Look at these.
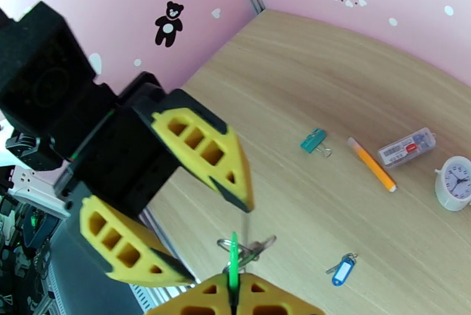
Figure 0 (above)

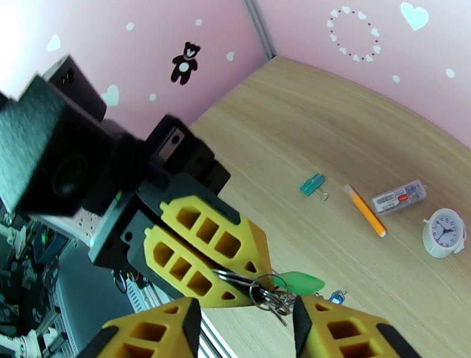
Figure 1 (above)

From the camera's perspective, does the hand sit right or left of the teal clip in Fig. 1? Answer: left
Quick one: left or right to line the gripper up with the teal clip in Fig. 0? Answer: right
